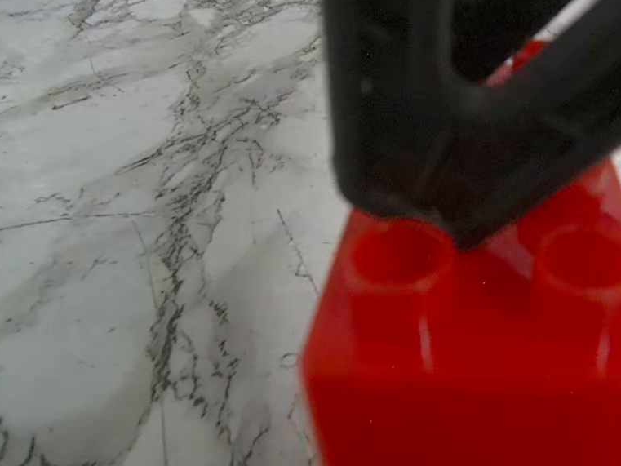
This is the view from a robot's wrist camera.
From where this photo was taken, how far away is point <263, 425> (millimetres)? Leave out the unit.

138

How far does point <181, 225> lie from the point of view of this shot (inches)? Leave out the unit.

8.0

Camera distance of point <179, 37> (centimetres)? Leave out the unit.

34.3

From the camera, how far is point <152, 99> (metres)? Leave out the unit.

0.285

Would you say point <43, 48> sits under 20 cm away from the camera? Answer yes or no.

no

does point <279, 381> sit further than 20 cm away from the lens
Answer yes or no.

no

